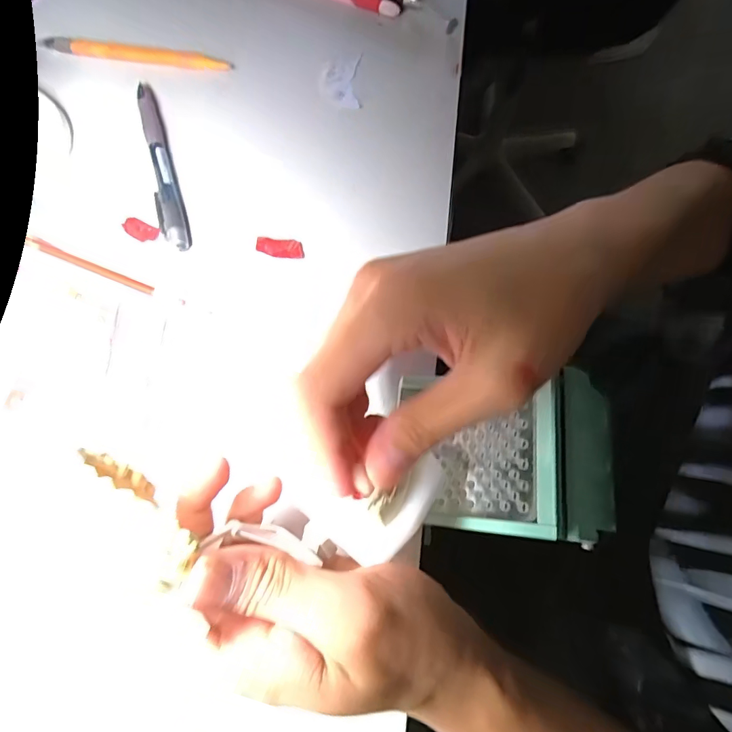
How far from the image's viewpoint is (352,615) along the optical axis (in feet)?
0.489

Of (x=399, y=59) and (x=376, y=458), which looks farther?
(x=399, y=59)

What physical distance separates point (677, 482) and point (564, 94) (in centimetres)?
112.2

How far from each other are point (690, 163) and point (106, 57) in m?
0.386

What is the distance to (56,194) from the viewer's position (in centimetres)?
30.4

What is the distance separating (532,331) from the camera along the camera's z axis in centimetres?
16.0

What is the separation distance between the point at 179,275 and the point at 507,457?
0.703 ft

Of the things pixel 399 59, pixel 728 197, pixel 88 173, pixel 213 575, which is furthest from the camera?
pixel 399 59

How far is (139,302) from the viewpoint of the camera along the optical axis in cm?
27.7

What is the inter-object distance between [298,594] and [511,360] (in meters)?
0.105

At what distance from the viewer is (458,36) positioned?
0.337 metres

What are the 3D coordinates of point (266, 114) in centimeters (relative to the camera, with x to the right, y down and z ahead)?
(-7.0, -17.6, 32.4)

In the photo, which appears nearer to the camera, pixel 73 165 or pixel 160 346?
pixel 160 346

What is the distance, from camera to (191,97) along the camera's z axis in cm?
32.4

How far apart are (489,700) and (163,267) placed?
275 millimetres

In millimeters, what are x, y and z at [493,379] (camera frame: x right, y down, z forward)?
(44, 5, 158)

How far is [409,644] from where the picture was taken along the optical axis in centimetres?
15.4

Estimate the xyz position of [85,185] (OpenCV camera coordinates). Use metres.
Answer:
(-0.186, -0.120, 0.306)

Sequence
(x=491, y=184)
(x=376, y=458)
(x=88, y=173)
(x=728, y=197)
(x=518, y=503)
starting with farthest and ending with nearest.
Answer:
1. (x=491, y=184)
2. (x=88, y=173)
3. (x=728, y=197)
4. (x=518, y=503)
5. (x=376, y=458)

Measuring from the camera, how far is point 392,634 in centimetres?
15.1

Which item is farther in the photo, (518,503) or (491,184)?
(491,184)

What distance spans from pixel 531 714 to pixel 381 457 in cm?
11.7

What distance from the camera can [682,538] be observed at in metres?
0.304
